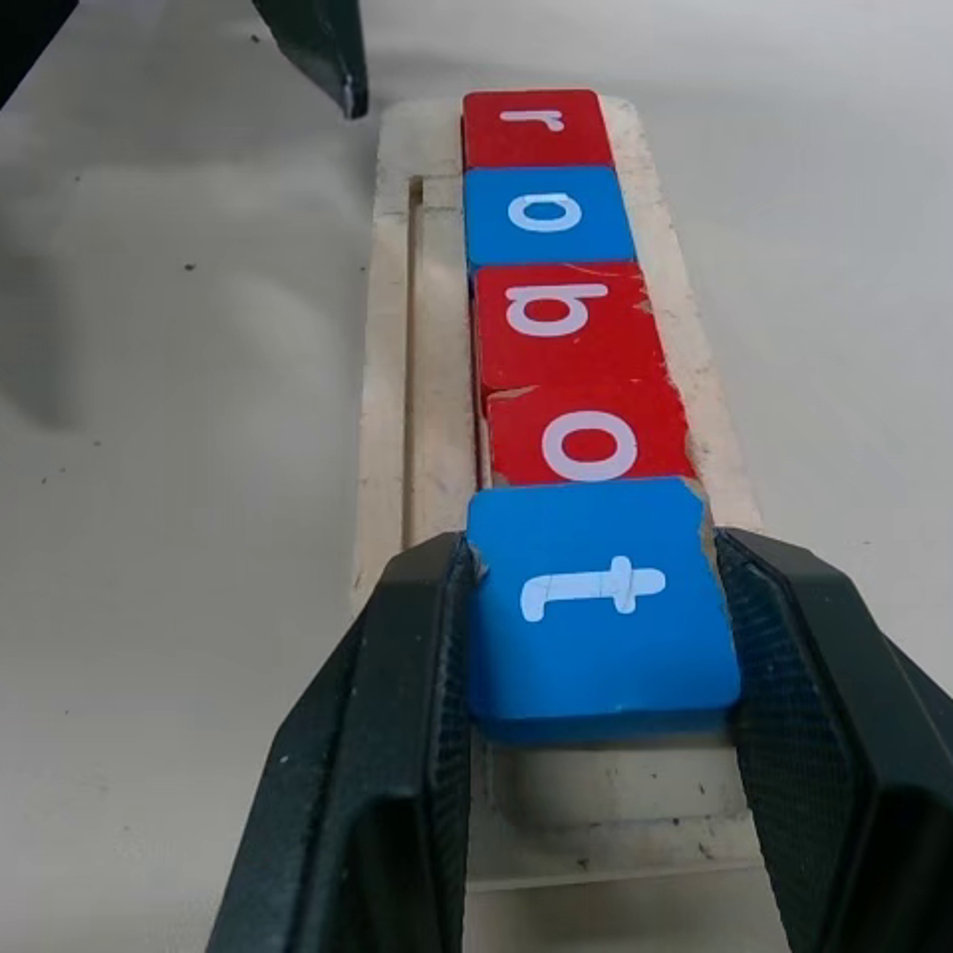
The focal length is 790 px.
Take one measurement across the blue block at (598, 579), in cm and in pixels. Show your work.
Actual size: about 3.2 cm
Edges: (593, 484), (607, 740)
Size in pixels = sqrt((607 - 593)^2 + (740 - 484)^2) = 256 px
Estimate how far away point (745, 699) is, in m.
0.083
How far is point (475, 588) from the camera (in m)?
0.092
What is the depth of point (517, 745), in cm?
9.4
